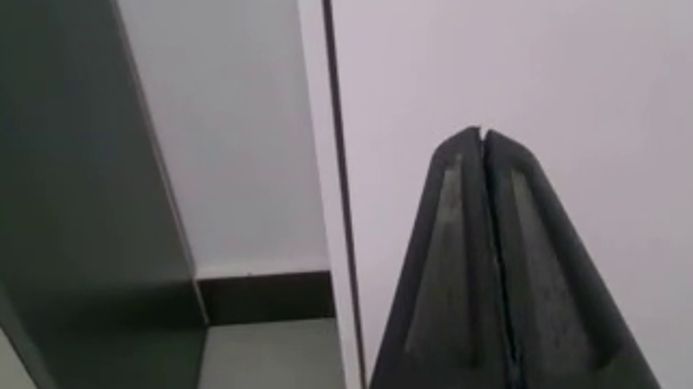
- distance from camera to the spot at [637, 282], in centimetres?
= 34.0
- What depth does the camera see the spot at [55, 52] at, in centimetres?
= 40.3
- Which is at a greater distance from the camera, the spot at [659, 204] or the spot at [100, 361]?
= spot at [100, 361]
